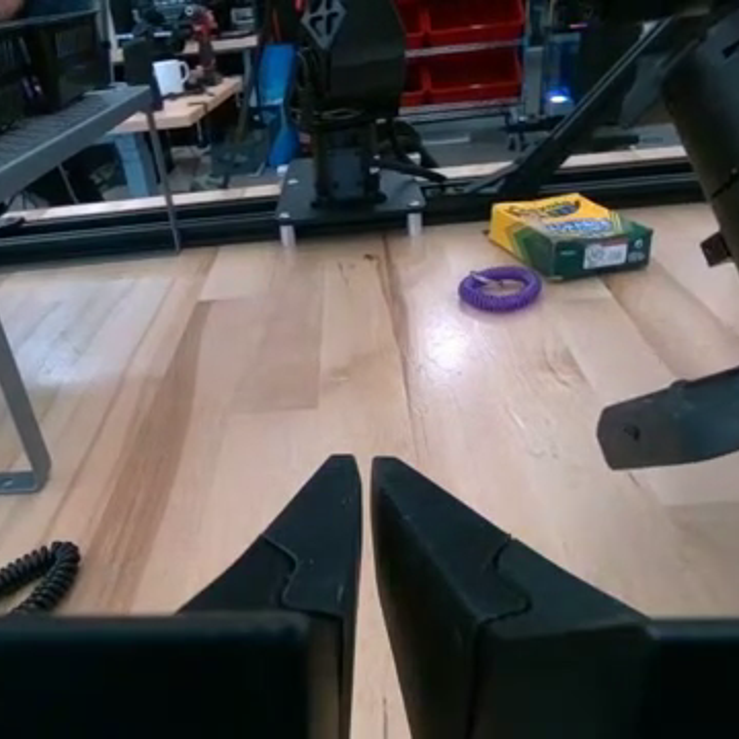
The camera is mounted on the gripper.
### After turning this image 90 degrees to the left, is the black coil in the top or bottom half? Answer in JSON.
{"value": "bottom"}

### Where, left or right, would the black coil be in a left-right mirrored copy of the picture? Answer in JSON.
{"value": "right"}

